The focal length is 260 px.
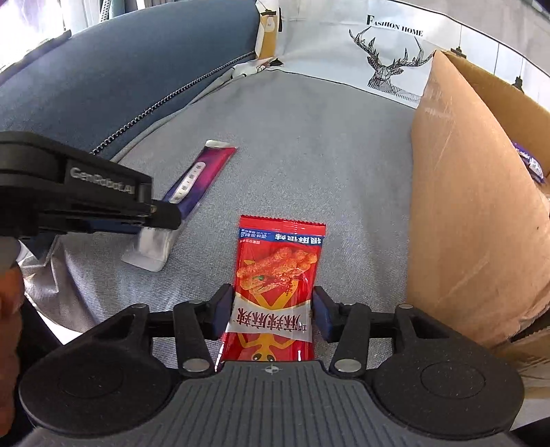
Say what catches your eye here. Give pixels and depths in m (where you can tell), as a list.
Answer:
- red snack packet [276,285]: 0.143 m
- grey seat [309,144]: 0.299 m
- white deer-print cushion [388,58]: 0.408 m
- open cardboard box [457,192]
- purple snack [531,163]

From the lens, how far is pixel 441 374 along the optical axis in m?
0.046

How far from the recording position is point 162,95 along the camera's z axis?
0.292 metres

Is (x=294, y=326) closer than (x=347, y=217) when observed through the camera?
Yes

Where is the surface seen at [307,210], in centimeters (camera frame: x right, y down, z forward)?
(3.2, -2.0, 24.1)

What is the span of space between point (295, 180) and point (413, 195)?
127 mm

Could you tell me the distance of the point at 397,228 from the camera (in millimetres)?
228

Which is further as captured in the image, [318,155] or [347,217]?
[318,155]

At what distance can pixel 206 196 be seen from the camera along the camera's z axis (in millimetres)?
251

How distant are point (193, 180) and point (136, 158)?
3.86 inches

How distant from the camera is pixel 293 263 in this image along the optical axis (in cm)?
15.1

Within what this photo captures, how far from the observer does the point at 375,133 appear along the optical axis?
0.317m

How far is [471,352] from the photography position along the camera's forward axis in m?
0.051

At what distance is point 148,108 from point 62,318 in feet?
0.885

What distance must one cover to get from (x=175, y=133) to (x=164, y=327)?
0.292 meters

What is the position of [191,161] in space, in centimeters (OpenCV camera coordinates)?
(-9.5, -8.0, 27.9)

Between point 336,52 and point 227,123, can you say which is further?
point 336,52

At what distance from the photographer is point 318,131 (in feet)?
1.035
